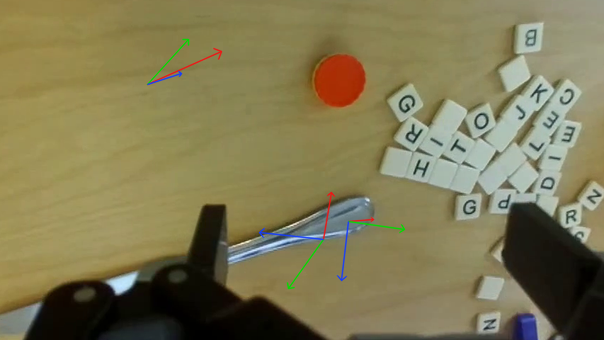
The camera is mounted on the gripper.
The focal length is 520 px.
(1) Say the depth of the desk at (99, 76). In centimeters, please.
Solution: 28.4
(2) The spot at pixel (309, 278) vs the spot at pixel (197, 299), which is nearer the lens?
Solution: spot at pixel (197, 299)
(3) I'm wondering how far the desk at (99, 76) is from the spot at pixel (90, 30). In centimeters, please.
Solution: 2.6
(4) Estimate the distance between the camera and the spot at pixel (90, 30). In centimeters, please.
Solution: 27.5
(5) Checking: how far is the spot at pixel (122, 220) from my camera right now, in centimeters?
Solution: 31.4
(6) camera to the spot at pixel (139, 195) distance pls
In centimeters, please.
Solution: 31.2
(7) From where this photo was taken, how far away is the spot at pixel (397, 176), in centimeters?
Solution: 36.0
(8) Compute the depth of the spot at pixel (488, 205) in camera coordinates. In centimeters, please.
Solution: 39.3
